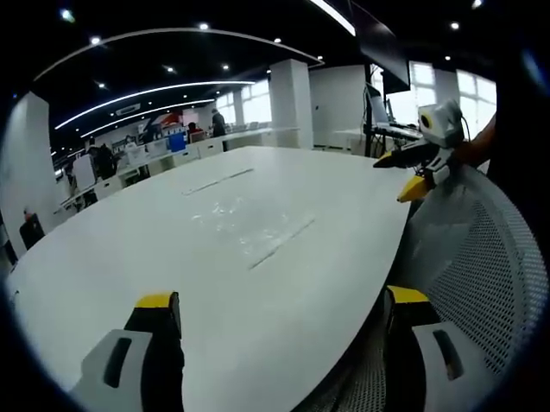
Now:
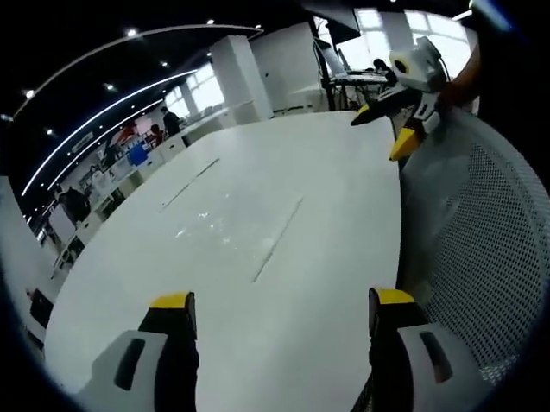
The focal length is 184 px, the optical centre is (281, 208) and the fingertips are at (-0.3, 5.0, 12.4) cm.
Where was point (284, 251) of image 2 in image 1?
[284, 256]
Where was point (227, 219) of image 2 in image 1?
[242, 219]
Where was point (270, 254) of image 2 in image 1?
[271, 253]
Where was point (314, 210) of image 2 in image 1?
[320, 232]
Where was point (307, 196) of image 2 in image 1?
[320, 219]
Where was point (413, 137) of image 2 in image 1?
[421, 184]
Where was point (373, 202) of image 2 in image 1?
[373, 238]
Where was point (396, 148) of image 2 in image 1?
[404, 192]
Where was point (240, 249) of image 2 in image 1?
[245, 245]
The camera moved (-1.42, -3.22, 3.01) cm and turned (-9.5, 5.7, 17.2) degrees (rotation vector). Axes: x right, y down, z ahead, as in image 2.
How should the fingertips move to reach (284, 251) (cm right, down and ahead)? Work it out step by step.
Match in image 1: (284, 256)
Lens distortion: small
Corrected for the turn = (284, 256) rotated by (9.5, -5.7, -17.2) degrees = (275, 225)
Parallax in y = 225 - 251 = -26 px
Pixels from centre = 225 - 208 = 17 px
Depth = (focal length * move down - pixels from centre * move ahead) / parallax = (184 * (-3.22) - 17 * 3.01) / (-26) = (-592.48 - 51.17) / (-26) = -643.65 / (-26) = 24.8 cm
Right of the camera ~ 0.5 cm
Down from the camera ~ 6.0 cm
From the fingertips = (right, down, depth) - fingertips = (0.5, 6.0, 24.8) - (-0.3, 5.0, 12.4) = (0.8, 1.0, 12.4) cm
Between the fingers? no
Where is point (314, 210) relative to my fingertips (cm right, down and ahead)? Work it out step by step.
Match in image 1: (320, 232)
Lens distortion: small
Corrected for the turn = (320, 232) rotated by (9.5, -5.7, -17.2) degrees = (302, 192)
Parallax in y = 192 - 210 = -18 px
Pixels from centre = 192 - 208 = -16 px
Depth = (focal length * move down - pixels from centre * move ahead) / parallax = (184 * (-3.22) - (-16) * 3.01) / (-18) = (-592.48 - (-48.16)) / (-18) = -544.32 / (-18) = 30.2 cm
Right of the camera ~ 5.6 cm
Down from the camera ~ 0.3 cm
From the fingertips = (right, down, depth) - fingertips = (5.6, 0.3, 30.2) - (-0.3, 5.0, 12.4) = (5.9, -4.7, 17.8) cm
Between the fingers? no
